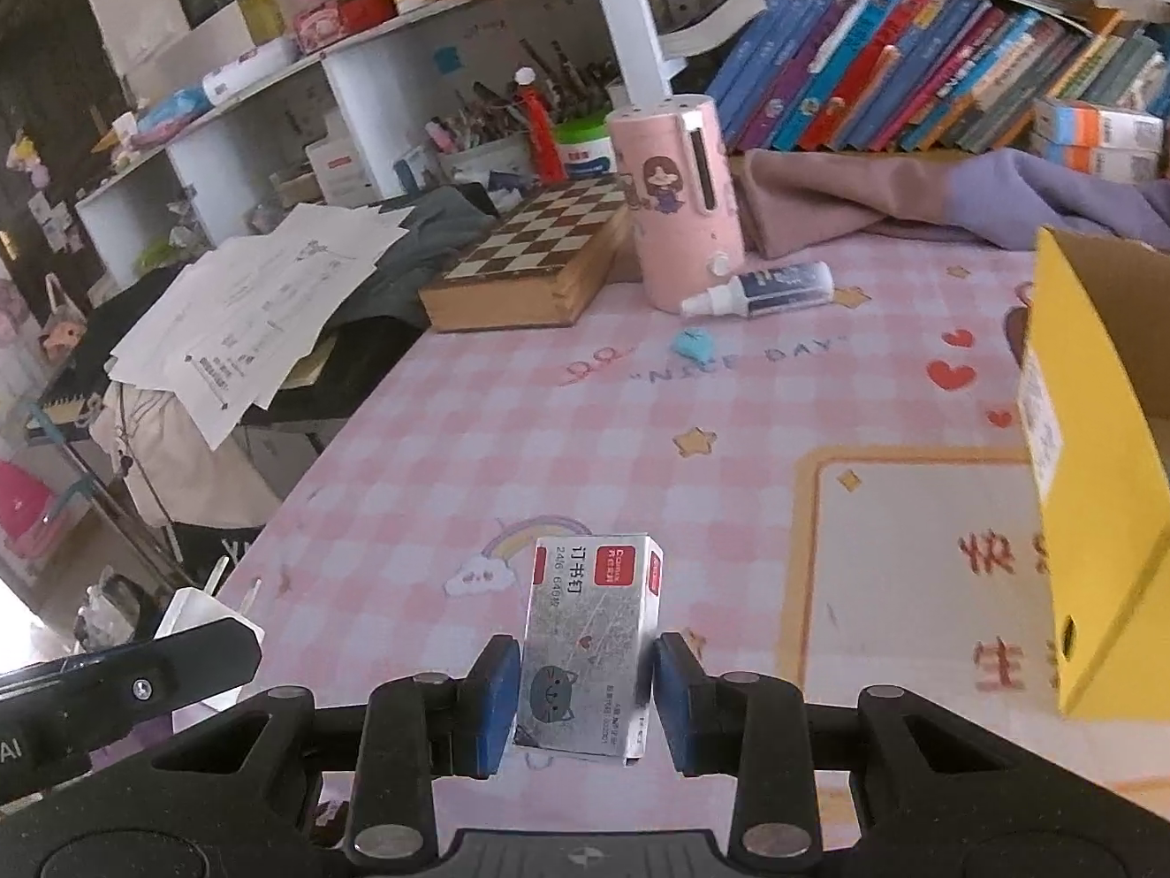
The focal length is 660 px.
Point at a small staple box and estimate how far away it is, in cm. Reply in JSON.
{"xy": [591, 646], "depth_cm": 13.3}
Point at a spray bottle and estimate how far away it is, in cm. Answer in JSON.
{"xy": [758, 290], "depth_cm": 45.6}
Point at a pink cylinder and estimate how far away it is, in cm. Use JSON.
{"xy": [679, 196], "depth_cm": 43.5}
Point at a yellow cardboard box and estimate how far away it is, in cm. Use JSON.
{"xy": [1135, 469], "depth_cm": 16.2}
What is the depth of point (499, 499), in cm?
40.0
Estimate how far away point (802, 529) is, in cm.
32.2
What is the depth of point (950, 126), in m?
0.550
